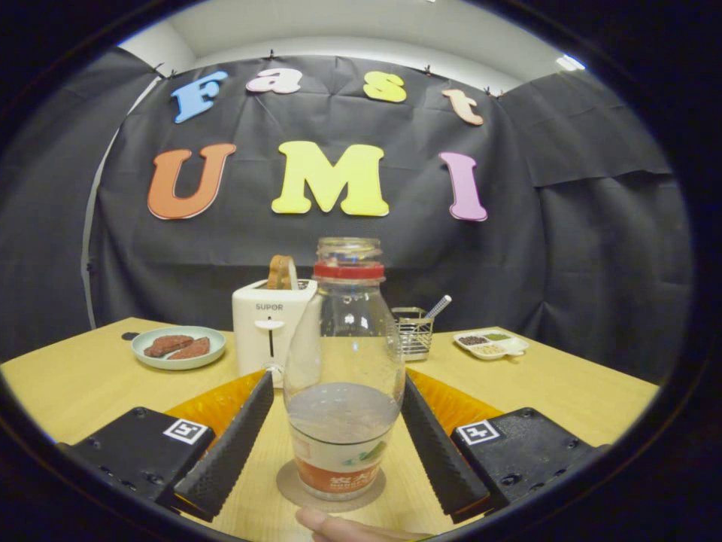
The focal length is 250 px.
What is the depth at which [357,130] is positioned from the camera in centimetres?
69.6

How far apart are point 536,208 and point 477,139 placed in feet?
1.319

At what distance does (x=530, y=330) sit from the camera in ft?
2.648

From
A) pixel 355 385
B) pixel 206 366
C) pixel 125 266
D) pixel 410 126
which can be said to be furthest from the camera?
pixel 410 126

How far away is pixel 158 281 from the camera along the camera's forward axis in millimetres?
551

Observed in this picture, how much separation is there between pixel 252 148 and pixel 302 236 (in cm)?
37.6

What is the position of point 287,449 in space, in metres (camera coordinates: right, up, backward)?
(-0.058, -0.176, -0.151)

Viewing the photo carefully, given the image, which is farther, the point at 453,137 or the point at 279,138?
the point at 453,137

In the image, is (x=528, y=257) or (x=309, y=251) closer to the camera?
(x=309, y=251)

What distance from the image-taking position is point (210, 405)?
8.4cm

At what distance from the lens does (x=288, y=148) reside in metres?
0.646

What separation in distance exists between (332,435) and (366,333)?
0.209ft

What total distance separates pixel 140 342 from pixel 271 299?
0.306 meters

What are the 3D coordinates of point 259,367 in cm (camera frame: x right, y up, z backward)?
(-12.7, -14.1, -27.1)

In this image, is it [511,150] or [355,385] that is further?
[511,150]

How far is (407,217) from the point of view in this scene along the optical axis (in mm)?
702

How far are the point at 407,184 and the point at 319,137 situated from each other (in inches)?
12.84

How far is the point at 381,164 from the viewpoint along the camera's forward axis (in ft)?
2.311

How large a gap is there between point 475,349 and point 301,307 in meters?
0.371

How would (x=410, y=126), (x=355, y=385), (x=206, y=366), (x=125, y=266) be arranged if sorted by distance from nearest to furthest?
(x=355, y=385), (x=206, y=366), (x=125, y=266), (x=410, y=126)

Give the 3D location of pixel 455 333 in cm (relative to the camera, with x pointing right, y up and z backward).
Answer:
(25.4, -18.6, -60.2)

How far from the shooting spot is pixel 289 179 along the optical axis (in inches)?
25.31

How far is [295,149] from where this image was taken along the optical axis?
2.133ft
